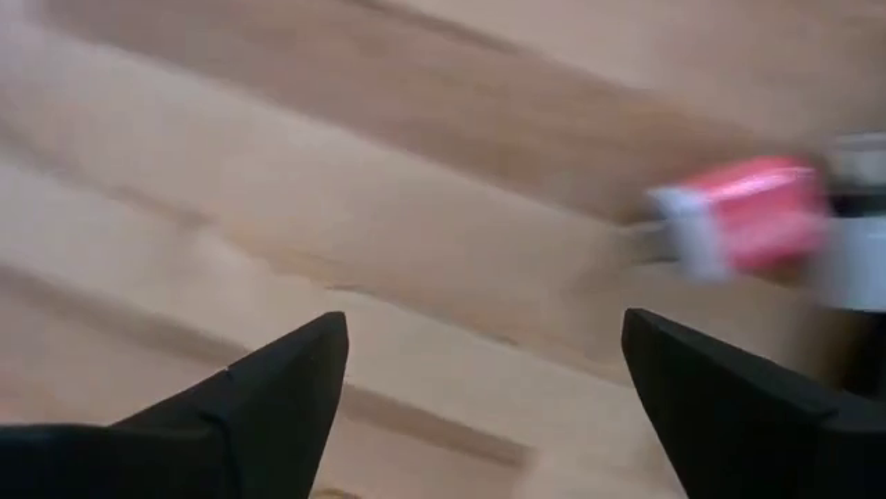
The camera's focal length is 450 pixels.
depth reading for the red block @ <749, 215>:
12.7 cm.
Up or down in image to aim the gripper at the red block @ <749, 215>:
Up.
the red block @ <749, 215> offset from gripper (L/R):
Right: 7.5 cm.
